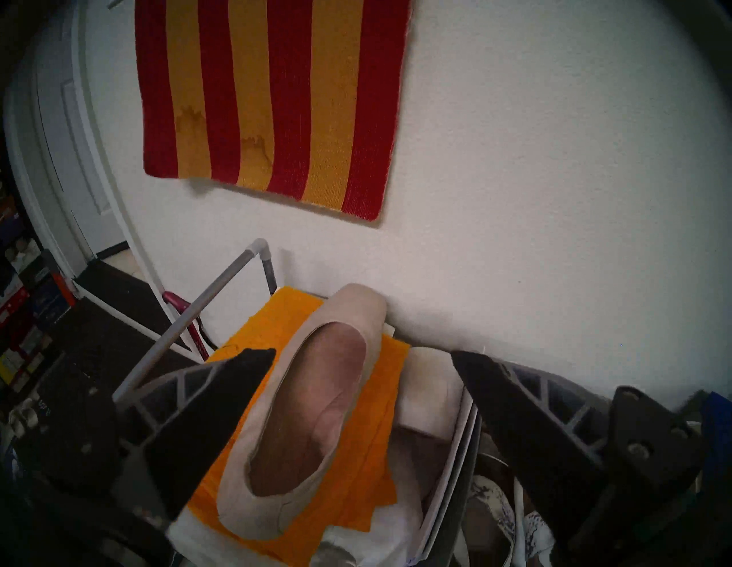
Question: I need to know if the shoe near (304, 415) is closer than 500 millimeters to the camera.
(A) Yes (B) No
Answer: A

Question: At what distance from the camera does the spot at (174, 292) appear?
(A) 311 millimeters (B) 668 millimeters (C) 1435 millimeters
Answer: B

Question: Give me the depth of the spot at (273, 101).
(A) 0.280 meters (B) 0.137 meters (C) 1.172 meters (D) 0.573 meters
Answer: A

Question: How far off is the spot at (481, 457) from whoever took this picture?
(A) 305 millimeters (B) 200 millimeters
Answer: A

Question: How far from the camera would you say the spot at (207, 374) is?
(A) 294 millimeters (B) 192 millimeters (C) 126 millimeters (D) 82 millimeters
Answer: D

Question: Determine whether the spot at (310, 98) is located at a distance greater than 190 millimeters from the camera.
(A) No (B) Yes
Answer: B

